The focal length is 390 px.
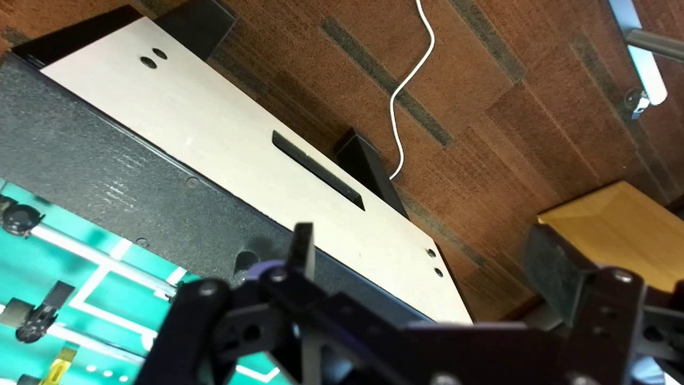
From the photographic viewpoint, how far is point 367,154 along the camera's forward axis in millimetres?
1355

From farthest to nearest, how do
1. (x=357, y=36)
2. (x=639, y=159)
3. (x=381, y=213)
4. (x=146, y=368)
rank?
(x=639, y=159) → (x=357, y=36) → (x=381, y=213) → (x=146, y=368)

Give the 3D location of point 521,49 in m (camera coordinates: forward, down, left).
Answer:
(1.440, -0.526, -0.646)

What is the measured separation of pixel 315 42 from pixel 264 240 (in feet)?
3.286

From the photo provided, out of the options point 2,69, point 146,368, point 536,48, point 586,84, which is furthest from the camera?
point 586,84

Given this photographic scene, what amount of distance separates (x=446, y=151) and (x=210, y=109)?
1.247m

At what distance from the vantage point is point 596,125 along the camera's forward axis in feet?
5.533

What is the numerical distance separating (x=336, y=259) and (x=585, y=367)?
438mm

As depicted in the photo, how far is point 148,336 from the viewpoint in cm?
69.8

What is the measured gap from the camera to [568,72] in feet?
4.996

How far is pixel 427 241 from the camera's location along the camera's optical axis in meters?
0.894

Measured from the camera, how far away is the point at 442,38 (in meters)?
1.369

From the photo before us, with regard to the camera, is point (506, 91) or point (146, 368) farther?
point (506, 91)

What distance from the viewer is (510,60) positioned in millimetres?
1454

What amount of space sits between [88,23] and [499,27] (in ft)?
4.279

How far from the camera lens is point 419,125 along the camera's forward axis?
154.4 cm

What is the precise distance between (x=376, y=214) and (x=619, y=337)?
26.55 inches

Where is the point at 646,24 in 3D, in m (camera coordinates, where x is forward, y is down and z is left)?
(1.479, -0.637, -1.137)

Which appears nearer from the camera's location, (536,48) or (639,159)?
(536,48)

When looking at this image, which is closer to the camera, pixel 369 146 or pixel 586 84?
pixel 369 146

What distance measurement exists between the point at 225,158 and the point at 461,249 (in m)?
1.694

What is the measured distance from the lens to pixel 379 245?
0.649 m

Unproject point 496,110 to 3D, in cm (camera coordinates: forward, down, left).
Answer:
(156.4, -32.8, -60.2)
